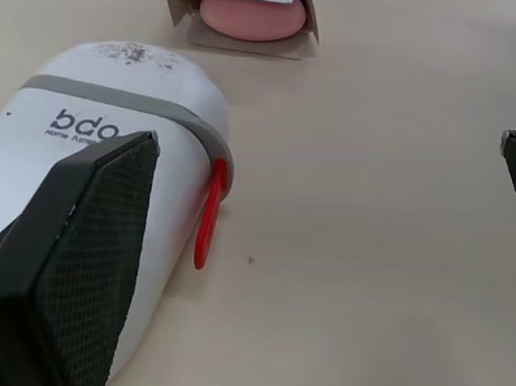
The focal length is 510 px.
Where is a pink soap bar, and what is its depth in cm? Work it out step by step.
Location: (239, 17)
Edges: (201, 15), (303, 22)
Span in pixels = √((303 − 201)² + (22 − 15)²) = 102 px
Actual span ≈ 4.7 cm
Distance = focal length × actual span / span in pixels = 510 × 4.7 / 102 = 23.5 cm
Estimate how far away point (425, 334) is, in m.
0.132
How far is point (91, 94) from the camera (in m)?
0.150
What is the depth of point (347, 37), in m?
0.249
